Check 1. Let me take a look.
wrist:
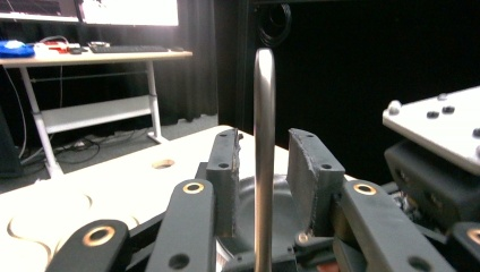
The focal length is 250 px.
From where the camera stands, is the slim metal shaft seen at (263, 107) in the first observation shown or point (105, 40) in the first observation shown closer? the slim metal shaft seen at (263, 107) in the first observation shown
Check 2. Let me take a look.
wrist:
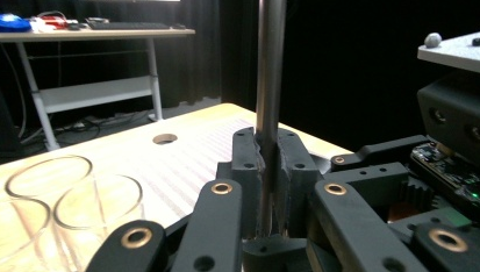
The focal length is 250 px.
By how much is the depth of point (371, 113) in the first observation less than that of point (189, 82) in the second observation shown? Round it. 128 centimetres
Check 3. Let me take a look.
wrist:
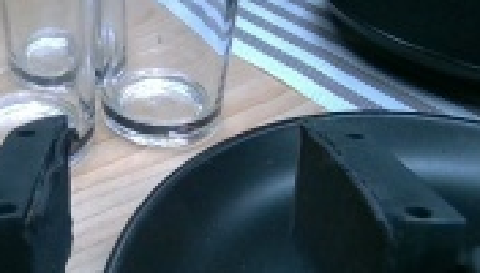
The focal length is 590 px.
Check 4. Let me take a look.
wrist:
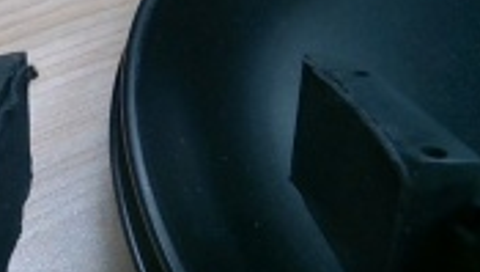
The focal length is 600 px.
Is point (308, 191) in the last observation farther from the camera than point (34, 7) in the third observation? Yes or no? no
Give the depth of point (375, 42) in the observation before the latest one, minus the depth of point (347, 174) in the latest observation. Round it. 25 centimetres
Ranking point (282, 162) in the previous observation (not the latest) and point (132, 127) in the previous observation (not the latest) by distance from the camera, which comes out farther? point (132, 127) in the previous observation (not the latest)
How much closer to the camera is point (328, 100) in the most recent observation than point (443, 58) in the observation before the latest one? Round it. 21 centimetres
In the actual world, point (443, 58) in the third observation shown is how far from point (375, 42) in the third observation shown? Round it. 4 centimetres
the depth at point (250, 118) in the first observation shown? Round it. 164 centimetres
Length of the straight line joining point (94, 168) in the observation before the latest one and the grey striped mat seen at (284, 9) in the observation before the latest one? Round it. 20 centimetres
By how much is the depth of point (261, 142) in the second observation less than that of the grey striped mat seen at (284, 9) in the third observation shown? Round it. 30 centimetres
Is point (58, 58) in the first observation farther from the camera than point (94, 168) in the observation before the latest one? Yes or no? yes
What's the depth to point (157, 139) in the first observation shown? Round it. 200 centimetres
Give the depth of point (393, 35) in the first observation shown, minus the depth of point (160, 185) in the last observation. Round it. 91 centimetres
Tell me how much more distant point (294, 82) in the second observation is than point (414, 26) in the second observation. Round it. 49 centimetres
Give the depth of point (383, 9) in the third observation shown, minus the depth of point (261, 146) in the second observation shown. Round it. 29 centimetres
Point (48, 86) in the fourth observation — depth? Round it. 17 centimetres
